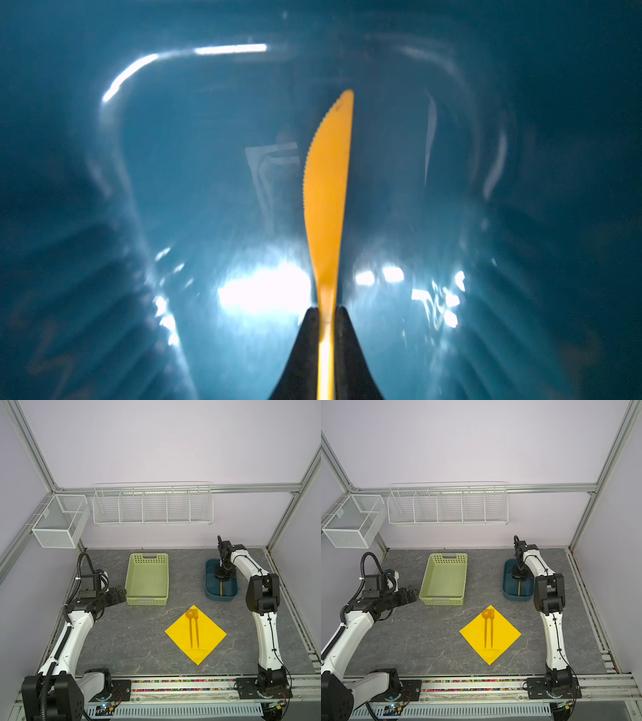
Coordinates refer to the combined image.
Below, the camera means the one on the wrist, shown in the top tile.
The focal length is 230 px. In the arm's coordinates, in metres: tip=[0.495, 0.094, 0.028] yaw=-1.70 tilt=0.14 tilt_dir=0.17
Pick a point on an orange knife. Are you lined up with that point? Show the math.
Orange knife: pixel (328, 194)
Going straight down, the gripper lands at: (322, 306)
Error right in the image ≈ 0.002 m
Error up in the image ≈ 0.054 m
Image right, in the arm's axes = (cos(yaw), sin(yaw)) = (cos(-1.70), sin(-1.70)) = (-0.129, -0.992)
Image up, in the arm's axes = (-sin(yaw), cos(yaw)) = (0.992, -0.129)
Move = error right × image right + error up × image up = 0.002 × (-0.129, -0.992) + 0.054 × (0.992, -0.129) = (0.053, -0.009) m
Target = tip + move = (0.495, 0.094) + (0.053, -0.009) = (0.548, 0.085) m
Length of the move = √(0.053² + (-0.009)²) = 0.054 m
Lined up (within 0.02 m)? 0.054 ≥ 0.02, so no
